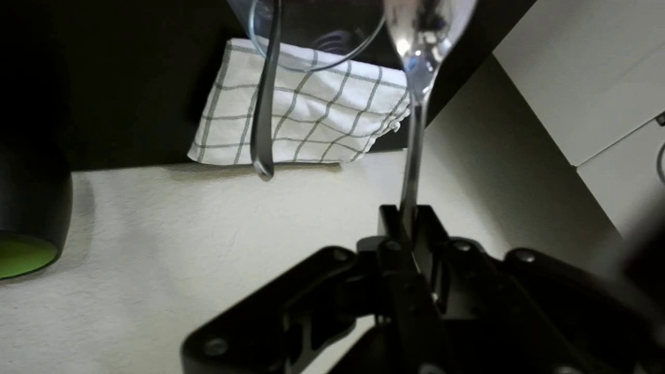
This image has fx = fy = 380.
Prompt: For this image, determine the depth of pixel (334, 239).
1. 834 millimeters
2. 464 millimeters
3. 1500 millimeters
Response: 2

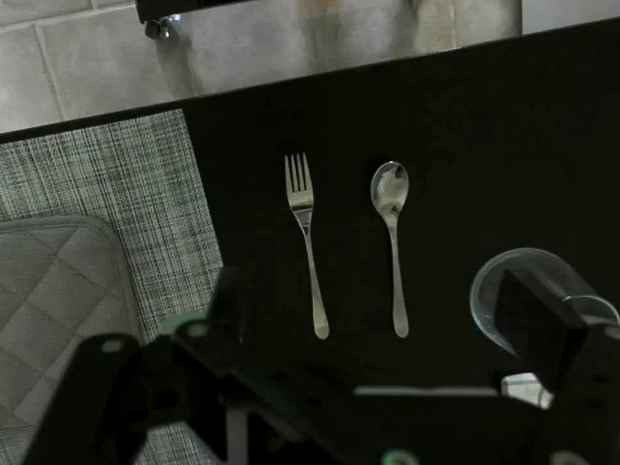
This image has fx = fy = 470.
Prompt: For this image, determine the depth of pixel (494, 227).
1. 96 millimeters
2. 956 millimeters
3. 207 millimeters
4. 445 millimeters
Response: 4

